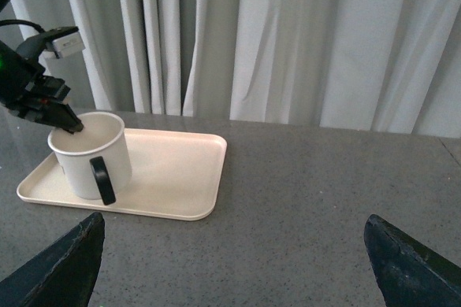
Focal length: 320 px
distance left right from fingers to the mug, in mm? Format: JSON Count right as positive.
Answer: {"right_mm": -158}
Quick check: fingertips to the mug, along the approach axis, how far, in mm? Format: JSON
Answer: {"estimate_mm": 269}
